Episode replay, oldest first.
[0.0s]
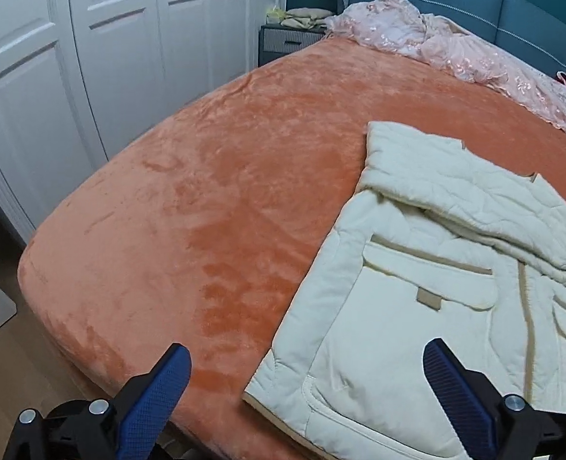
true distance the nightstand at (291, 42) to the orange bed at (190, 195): 166 cm
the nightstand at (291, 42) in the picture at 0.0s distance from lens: 157 cm
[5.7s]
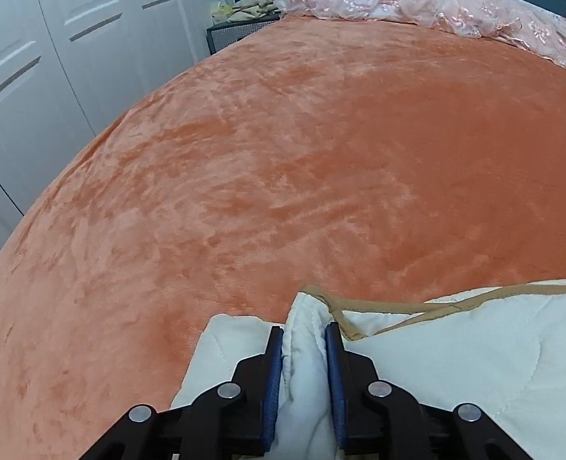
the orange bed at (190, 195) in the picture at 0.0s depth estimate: 36 cm
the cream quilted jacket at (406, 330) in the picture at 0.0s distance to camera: 22 cm
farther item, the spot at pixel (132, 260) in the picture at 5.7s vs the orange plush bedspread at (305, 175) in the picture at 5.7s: the orange plush bedspread at (305, 175) in the picture at 5.7s
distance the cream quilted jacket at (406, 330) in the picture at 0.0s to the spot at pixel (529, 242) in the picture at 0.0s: 25 cm
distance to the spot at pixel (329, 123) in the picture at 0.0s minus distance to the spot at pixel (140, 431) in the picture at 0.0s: 46 cm
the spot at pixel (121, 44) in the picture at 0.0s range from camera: 82 cm
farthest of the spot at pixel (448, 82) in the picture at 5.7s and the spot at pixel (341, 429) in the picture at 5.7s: the spot at pixel (448, 82) in the picture at 5.7s
